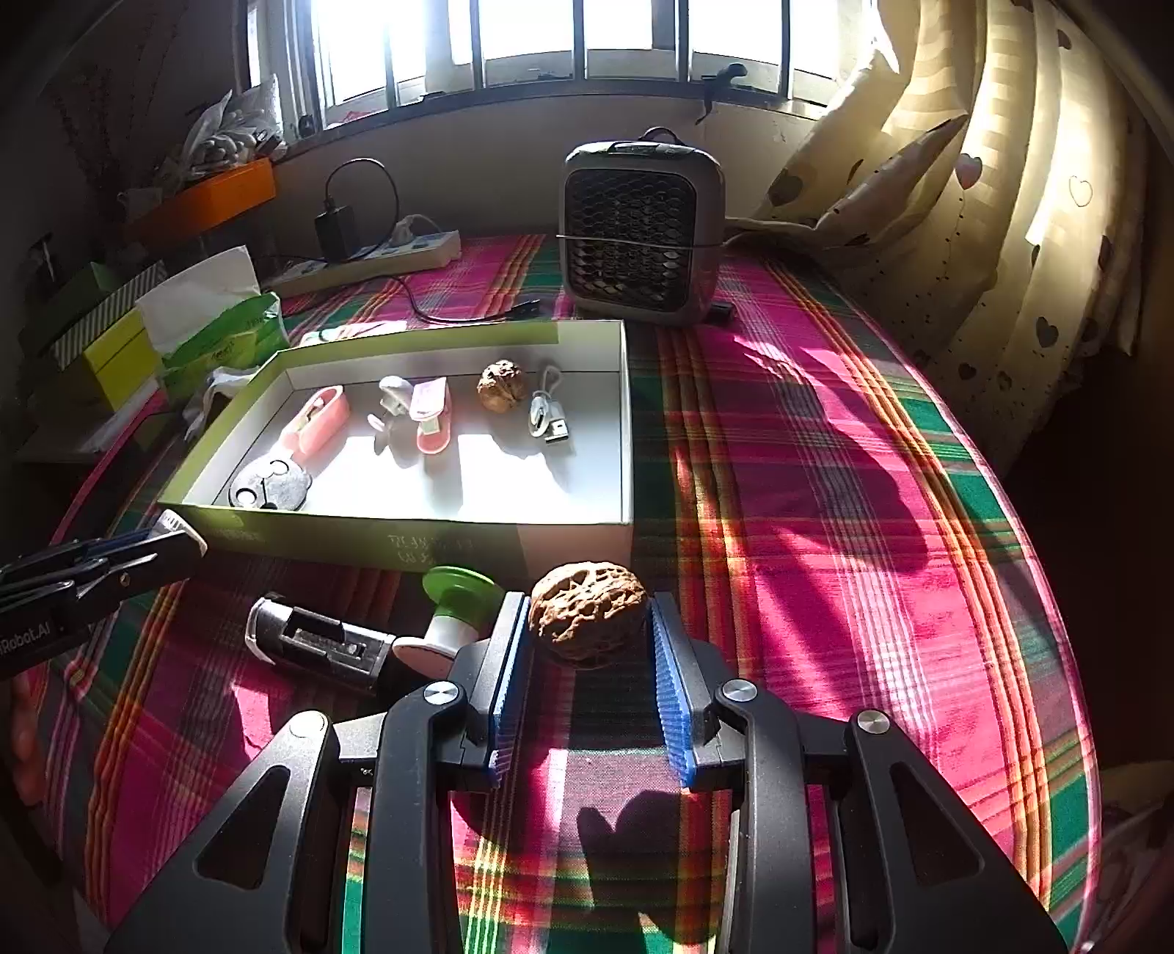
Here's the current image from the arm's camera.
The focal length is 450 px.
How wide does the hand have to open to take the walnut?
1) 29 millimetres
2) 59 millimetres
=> 1
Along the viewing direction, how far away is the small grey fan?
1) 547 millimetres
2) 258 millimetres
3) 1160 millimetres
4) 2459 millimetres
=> 2
